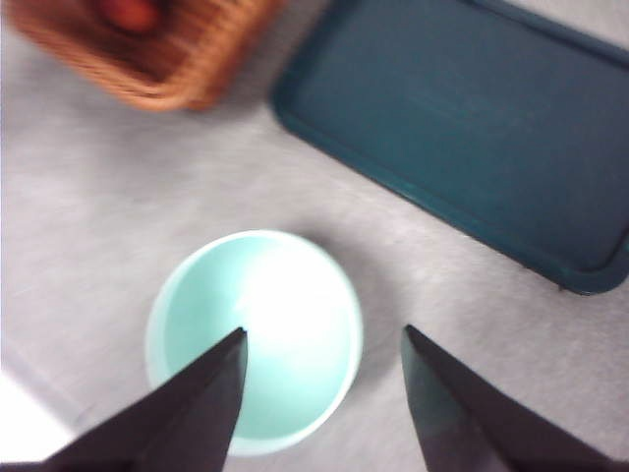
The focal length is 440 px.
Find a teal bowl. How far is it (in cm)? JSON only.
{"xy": [271, 284], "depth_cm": 30.8}
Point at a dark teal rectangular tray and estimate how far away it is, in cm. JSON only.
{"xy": [482, 108], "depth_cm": 30.8}
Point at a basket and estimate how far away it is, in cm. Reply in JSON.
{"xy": [153, 69], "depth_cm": 35.9}
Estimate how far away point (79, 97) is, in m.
0.374
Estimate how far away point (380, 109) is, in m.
0.322
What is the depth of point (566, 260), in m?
0.275
